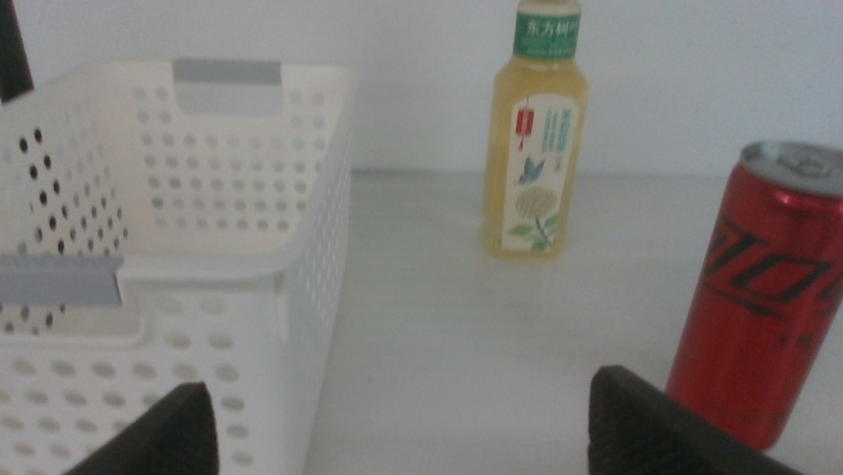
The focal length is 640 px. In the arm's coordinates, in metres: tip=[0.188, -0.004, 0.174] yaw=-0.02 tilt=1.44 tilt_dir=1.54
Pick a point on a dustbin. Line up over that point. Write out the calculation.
Dustbin: at (149, 270)
Where the gripper would land: below the picture
Gap right in the picture: about -0.080 m
Gap up in the picture: about 0.088 m
Picture right, in the arm's axes = (cos(yaw), sin(yaw)) = (cos(-0.02), sin(-0.02)) = (1.000, -0.020)
Picture up, in the arm's axes = (-sin(yaw), cos(yaw)) = (0.020, 1.000)
Move = gap right * picture right + gap up * picture up = -0.080 * (1.000, -0.020) + 0.088 * (0.020, 1.000) = (-0.078, 0.090) m
New position = tip + move = (0.188, -0.004) + (-0.078, 0.090) = (0.110, 0.086) m
Distance to move = sqrt((-0.078)^2 + 0.090^2) = 0.119 m
Already lined up (within 0.02 m)? 0.119 >= 0.02, so no
